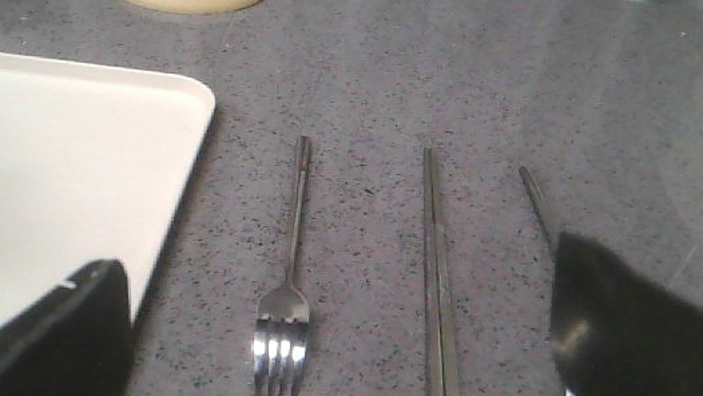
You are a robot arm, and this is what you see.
Q1. How far is it from the fingertips to the slim silver utensil handle at x=304, y=143?
A1. 306 mm

Q2. As viewed from the wrist camera, by how much is the silver fork at x=282, y=311 above or below the gripper's line?
A2. Down: 118 mm

Q3. Side of the tray at x=51, y=165 with respect to the end effector: left or right?
A3. Left

Q4. Can you tell how far the silver fork at x=282, y=311 is from the camera?
A4. 305 mm

Q5. what depth is the tray at x=51, y=165 at
A5. 380 mm

Q6. To center the gripper on the silver fork at x=282, y=311, go left or right?
A6. Left

